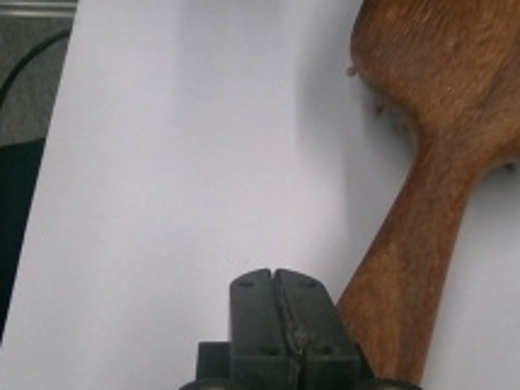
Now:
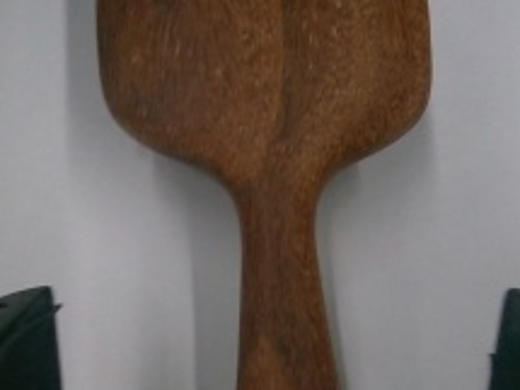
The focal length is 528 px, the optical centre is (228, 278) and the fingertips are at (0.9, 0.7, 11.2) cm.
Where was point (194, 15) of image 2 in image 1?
out of view
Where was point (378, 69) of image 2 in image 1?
out of view
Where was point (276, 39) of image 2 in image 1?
[509, 36]
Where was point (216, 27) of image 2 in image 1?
[464, 11]
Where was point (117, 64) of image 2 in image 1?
[374, 14]
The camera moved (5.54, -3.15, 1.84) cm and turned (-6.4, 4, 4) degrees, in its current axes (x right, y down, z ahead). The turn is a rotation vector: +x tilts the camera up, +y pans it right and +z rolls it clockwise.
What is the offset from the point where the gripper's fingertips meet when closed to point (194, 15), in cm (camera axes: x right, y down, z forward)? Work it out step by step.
Match in image 1: out of view, so can't triangulate
Estimated depth ≈ 11.9 cm
Right of the camera = (x - centre x) · depth / focal length = (194 - 228) · 11.9 / 528 = -0.8 cm
Down from the camera = (y - centre y) · depth / focal length = (15 - 278) · 11.9 / 528 = -5.9 cm
From the fingertips = (right, down, depth) - fingertips = (-0.8, -5.9, 11.9) - (0.9, 0.7, 11.2) = (-1.7, -6.6, 0.7) cm
Between the fingers? no
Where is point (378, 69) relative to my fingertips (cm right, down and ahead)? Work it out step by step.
Match in image 1: out of view, so can't triangulate
Estimated depth ≈ 12.0 cm
Right of the camera = (x - centre x) · depth / focal length = (378 - 228) · 12.0 / 528 = 3.4 cm
Down from the camera = (y - centre y) · depth / focal length = (69 - 278) · 12.0 / 528 = -4.8 cm
From the fingertips = (right, down, depth) - fingertips = (3.4, -4.8, 12.0) - (0.9, 0.7, 11.2) = (2.5, -5.5, 0.8) cm
Between the fingers? no
